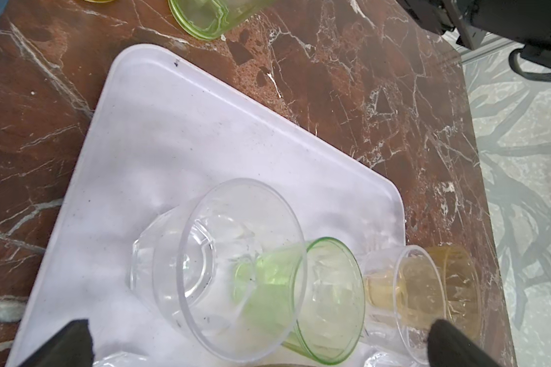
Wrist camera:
- How far does the TCP still need to travel forward to reach the level of the tray at column 180, row 134? Report lengths in cm. Tell me briefly.
- I'd say 17.8 cm.
- How big is the sideways gap from the hand to the tray at column 180, row 134, and which way? Report lengths in cm. Tell me briefly.
- 6.4 cm left, roughly.
